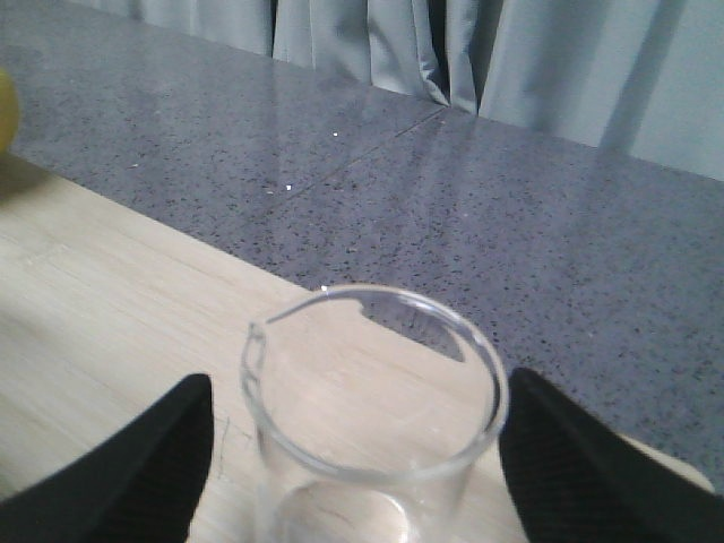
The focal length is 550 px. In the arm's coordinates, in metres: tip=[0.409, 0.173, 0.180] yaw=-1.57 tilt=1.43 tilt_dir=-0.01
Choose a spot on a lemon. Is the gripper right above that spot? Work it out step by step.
Lemon: pixel (8, 98)
Where the gripper would land: (357, 530)
Error right in the picture ~ -0.156 m
Error up in the picture ~ 0.161 m
Picture right, in the arm's axes = (cos(yaw), sin(yaw)) = (cos(-1.57), sin(-1.57)) = (0.001, -1.000)
Picture up, in the arm's axes = (-sin(yaw), cos(yaw)) = (1.000, 0.001)
Move = error right * picture right + error up * picture up = -0.156 * (0.001, -1.000) + 0.161 * (1.000, 0.001) = (0.161, 0.156) m
Goal = tip + move = (0.409, 0.173) + (0.161, 0.156) = (0.570, 0.329) m
Length of the move = sqrt(0.161**2 + 0.156**2) = 0.224 m
Lined up (within 0.02 m)? 0.224 >= 0.02, so no
